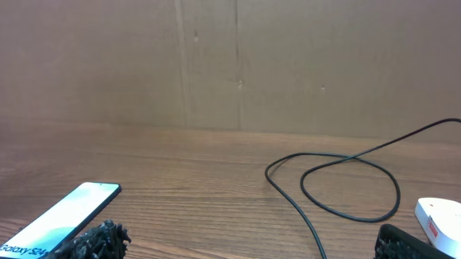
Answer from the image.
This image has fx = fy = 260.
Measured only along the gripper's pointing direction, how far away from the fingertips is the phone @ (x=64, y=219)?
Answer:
0.210 m
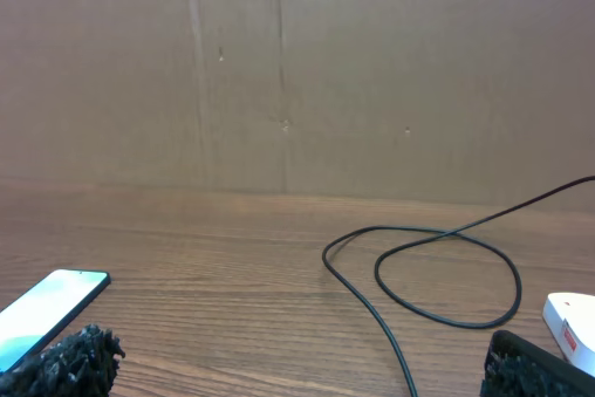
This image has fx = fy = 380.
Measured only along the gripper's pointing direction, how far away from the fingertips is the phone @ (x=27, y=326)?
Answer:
0.208 m
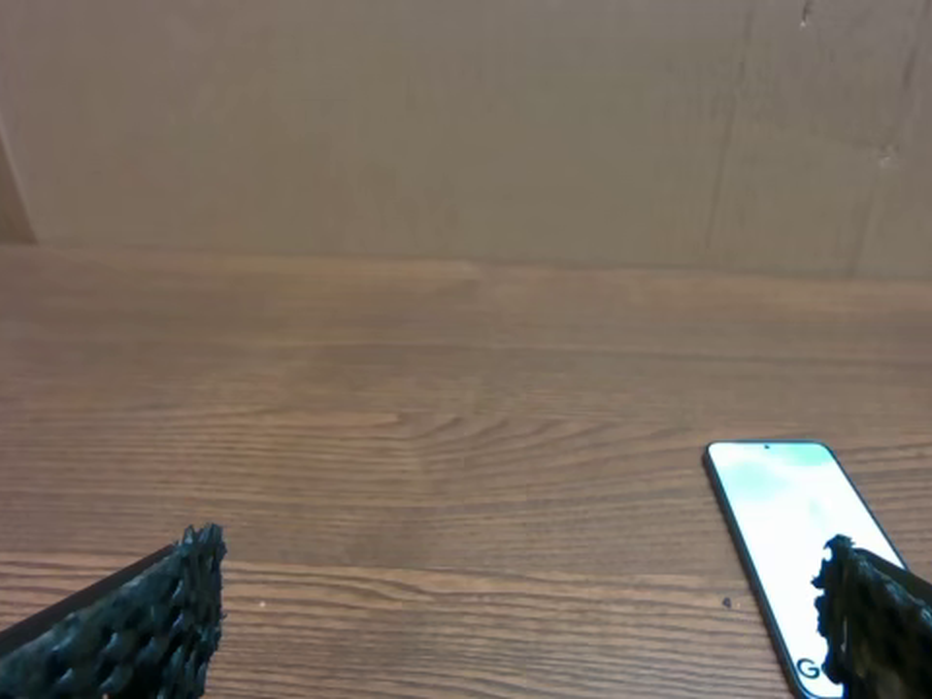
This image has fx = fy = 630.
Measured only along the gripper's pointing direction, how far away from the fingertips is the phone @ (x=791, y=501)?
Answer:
0.192 m
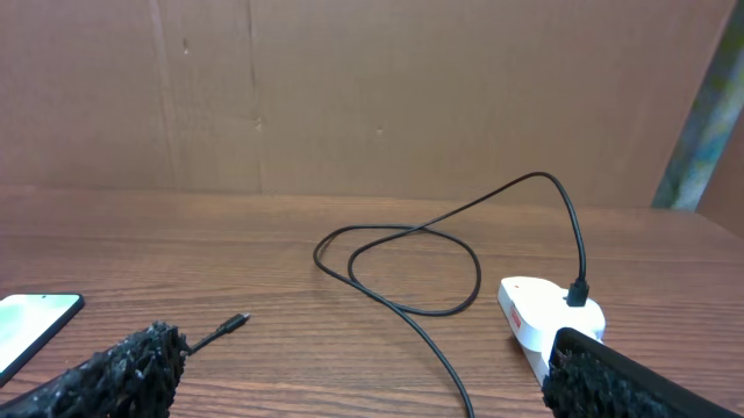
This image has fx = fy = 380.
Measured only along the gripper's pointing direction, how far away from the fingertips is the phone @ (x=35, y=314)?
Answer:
0.200 m
